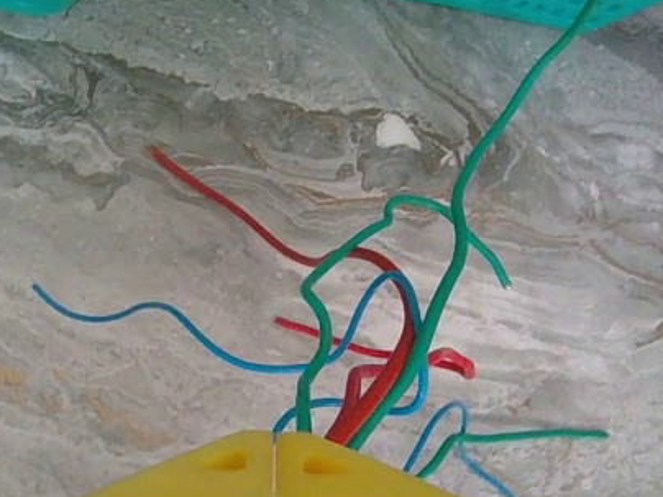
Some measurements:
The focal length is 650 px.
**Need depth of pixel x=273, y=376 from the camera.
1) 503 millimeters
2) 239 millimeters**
2

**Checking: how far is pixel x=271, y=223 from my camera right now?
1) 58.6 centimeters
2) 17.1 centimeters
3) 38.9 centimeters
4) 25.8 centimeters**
4

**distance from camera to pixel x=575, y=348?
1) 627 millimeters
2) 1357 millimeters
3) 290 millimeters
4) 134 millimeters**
3

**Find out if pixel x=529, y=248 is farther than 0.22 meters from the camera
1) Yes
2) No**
1

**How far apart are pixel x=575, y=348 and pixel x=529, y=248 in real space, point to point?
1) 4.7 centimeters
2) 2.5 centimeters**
1

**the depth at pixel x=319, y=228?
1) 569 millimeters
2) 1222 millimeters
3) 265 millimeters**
3

